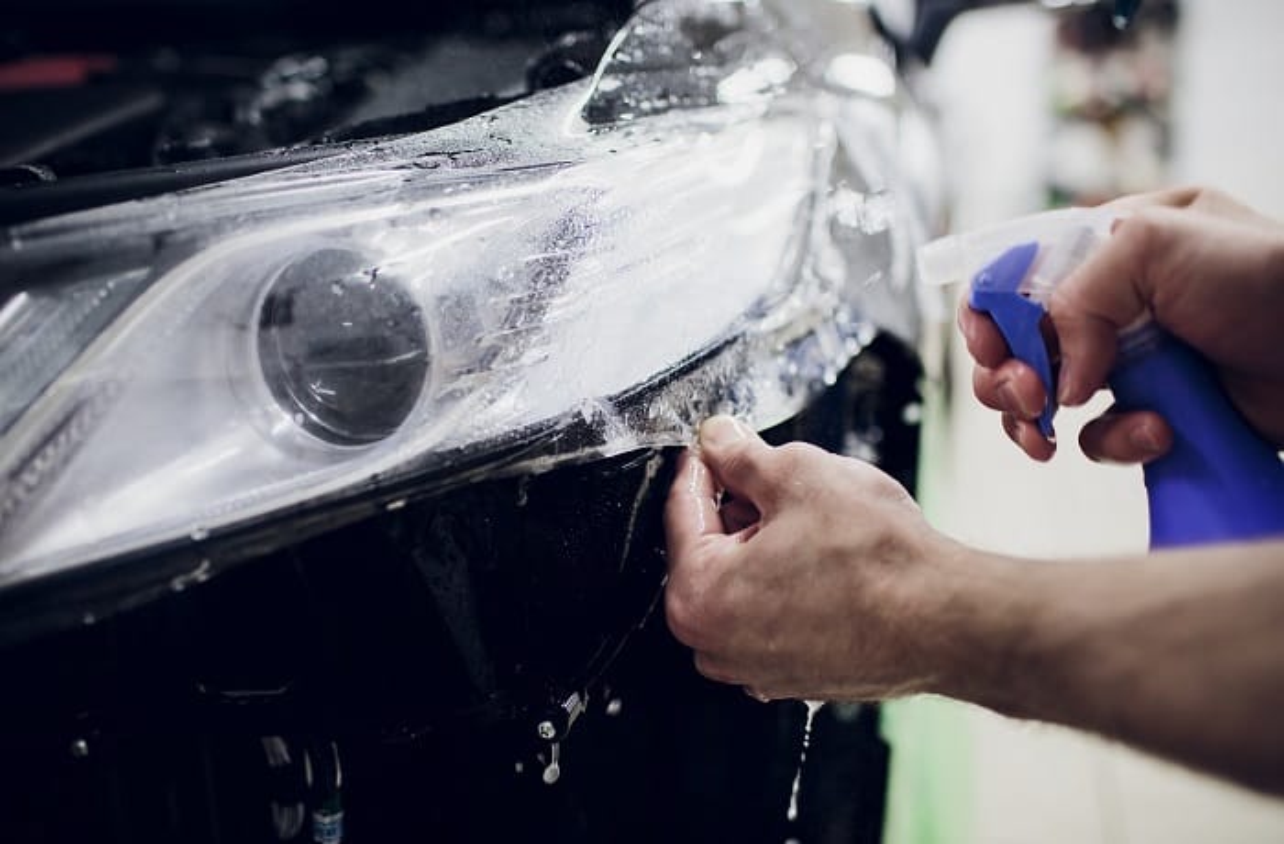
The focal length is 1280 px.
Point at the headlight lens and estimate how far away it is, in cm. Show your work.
Location: (342, 347)
Edges: (303, 257), (380, 439)
Size in pixels = sqrt((380 - 303)^2 + (439 - 257)^2) = 198 px
Actual size ≈ 7.2 cm
Distance = focal length * actual size / size in pixels = 1280 * 7.2 / 198 = 46.5 cm
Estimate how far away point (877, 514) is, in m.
0.476
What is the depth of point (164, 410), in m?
0.450
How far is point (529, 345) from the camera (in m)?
0.493
